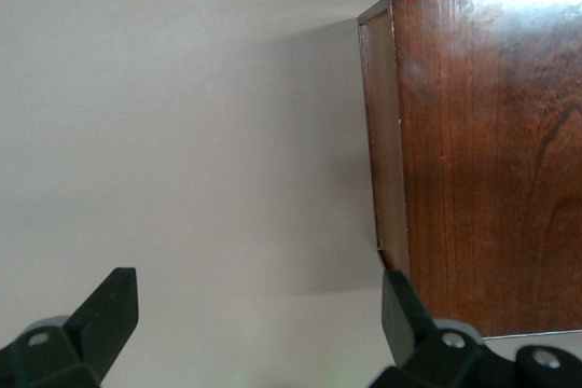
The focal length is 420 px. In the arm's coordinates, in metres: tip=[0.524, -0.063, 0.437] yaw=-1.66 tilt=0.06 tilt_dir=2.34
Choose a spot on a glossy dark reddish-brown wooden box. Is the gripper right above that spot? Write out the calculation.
Glossy dark reddish-brown wooden box: pixel (509, 151)
Where the gripper would land: (291, 135)
Error right in the image ≈ 0.208 m
Error up in the image ≈ 0.012 m, after correcting for the viewing angle (in raw pixels, the point is below the landing spot)
Image right, in the arm's axes = (cos(yaw), sin(yaw)) = (cos(-1.66), sin(-1.66)) = (-0.089, -0.996)
Image up, in the arm's axes = (-sin(yaw), cos(yaw)) = (0.996, -0.089)
Move = error right × image right + error up × image up = 0.208 × (-0.089, -0.996) + 0.012 × (0.996, -0.089) = (-0.007, -0.208) m
New position = tip + move = (0.524, -0.063) + (-0.007, -0.208) = (0.517, -0.271) m
Distance to move = √((-0.007)² + (-0.208)²) = 0.208 m
Lined up (within 0.02 m)? 0.208 ≥ 0.02, so no
